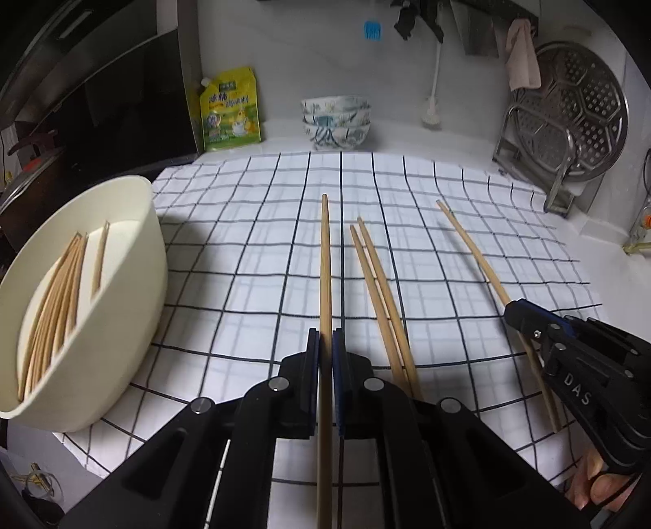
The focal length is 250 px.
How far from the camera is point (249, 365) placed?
0.506 ft

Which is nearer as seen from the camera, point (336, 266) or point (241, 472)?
point (241, 472)

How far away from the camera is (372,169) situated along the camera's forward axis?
33.4 cm

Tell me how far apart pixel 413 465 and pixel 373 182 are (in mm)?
327

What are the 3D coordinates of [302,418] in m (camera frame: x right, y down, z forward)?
(-0.007, 0.044, 0.066)

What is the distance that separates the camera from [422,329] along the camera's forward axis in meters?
0.174

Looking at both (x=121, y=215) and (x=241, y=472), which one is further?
(x=121, y=215)

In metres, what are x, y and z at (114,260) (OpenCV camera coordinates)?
(-0.217, -0.013, 0.189)

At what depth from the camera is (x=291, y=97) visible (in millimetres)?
408

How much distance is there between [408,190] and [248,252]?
8.72 inches

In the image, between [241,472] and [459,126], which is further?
[459,126]

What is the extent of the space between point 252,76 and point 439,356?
0.545 metres

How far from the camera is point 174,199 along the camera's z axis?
30.2 centimetres

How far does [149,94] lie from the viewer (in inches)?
11.85

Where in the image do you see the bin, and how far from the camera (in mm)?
[121, 293], 110 mm

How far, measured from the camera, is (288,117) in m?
0.440

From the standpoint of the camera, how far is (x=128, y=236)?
21.3cm

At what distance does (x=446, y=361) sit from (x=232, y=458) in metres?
0.157

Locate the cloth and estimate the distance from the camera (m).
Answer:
(252, 244), 0.236 m
